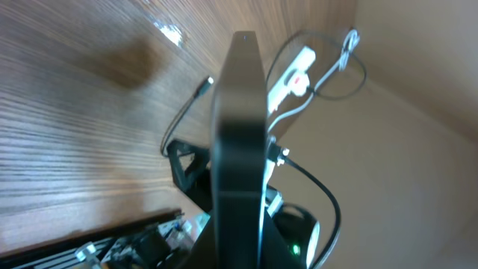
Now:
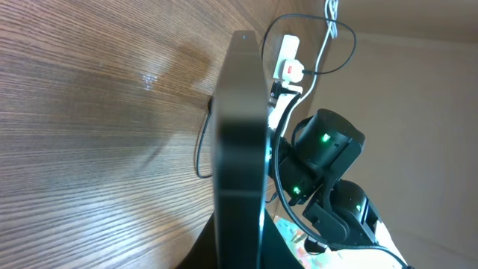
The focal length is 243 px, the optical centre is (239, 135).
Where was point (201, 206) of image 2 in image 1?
[163, 174]
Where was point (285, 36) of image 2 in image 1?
[305, 47]
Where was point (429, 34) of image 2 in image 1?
[419, 103]
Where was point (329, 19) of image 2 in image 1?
[345, 50]
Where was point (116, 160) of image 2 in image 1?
[107, 95]
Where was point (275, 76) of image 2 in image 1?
[281, 81]
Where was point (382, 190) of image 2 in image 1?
[326, 221]
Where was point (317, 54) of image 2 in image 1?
[321, 77]
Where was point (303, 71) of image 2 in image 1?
[307, 87]
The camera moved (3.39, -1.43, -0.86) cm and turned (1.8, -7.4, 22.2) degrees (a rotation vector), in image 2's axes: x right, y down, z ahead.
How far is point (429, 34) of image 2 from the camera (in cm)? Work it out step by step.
Same point in image 1: (419, 103)
Lens distortion: small
With the camera's turn undone = (419, 103) rotated by (-1.8, 7.4, -22.2) degrees = (442, 29)
Disparity in x = 442 - 429 = 13 px
Pixels from centre = 442 - 239 = 203 px
Depth = (focal length × move right - pixels from centre × move ahead) / disparity = (243 × 3.39 - 203 × (-0.86)) / 13 = (823.77 - (-174.58)) / 13 = 998.35 / 13 = 76.8 cm
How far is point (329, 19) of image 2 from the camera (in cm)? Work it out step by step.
Same point in image 1: (345, 50)
Lens distortion: small
With the camera's turn undone = (345, 50) rotated by (-1.8, 7.4, -22.2) degrees = (341, 13)
Disparity in x = 341 - 329 = 12 px
Pixels from centre = 341 - 239 = 102 px
Depth = (focal length × move right - pixels from centre × move ahead) / disparity = (243 × 3.39 - 102 × (-0.86)) / 12 = (823.77 - (-87.72)) / 12 = 911.49 / 12 = 76.0 cm
